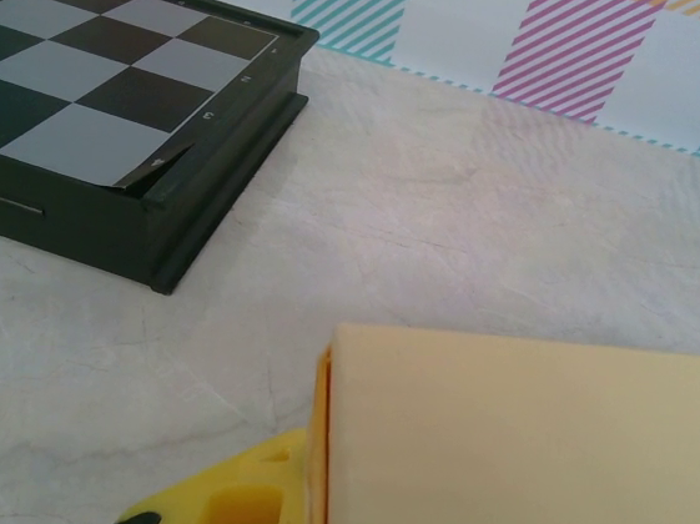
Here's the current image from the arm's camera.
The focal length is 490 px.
1. i need the depth for the surface at <265, 270>
19.7 centimetres.
2. camera to the box @ <537, 452> distance pls
6.2 centimetres.
3. Not the pixel distance, the real one: how far is the surface at <590, 19> from the box @ <537, 452>?
39.6 centimetres.
4. Guess how far the surface at <600, 303> is from the lens.
22.9 centimetres.
